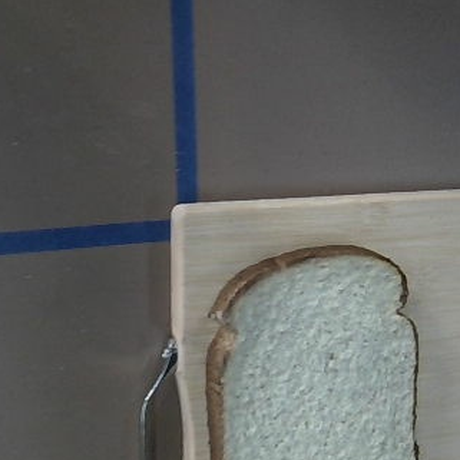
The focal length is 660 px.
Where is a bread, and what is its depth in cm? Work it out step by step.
Location: (314, 347)
Edge pixels: (207, 393), (416, 379)
Size in the image = √((416 − 207)² + (393 − 379)²) = 209 px
Physical size ≈ 10.5 cm
Depth = focal length × physical size / size in the image = 660 × 10.5 / 209 = 33.2 cm
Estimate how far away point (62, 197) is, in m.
0.29
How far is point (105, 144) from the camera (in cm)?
29.1
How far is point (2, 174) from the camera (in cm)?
28.6
